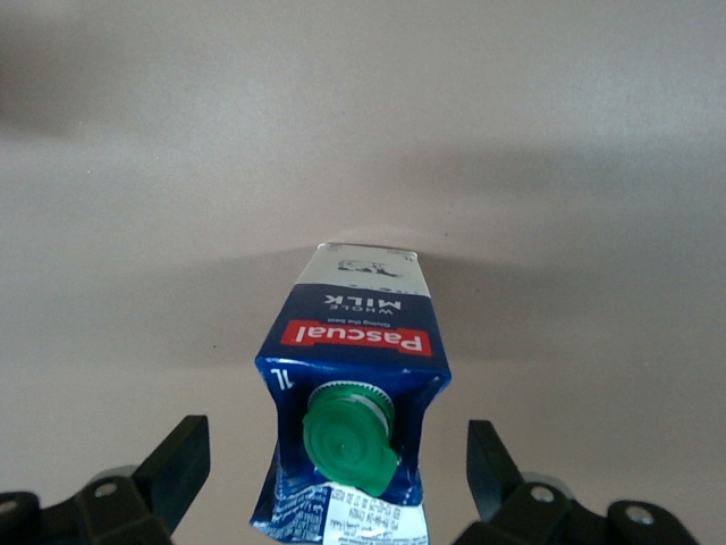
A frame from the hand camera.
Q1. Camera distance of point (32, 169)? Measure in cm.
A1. Depth: 32.1 cm.

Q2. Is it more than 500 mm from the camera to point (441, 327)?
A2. No

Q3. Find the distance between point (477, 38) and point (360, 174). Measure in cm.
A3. About 11.9 cm.

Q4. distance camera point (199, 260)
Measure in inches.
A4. 13.3 in, roughly.

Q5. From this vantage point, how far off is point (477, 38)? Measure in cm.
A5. 29.2 cm, roughly.

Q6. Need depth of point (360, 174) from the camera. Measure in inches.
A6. Approximately 12.5 in.

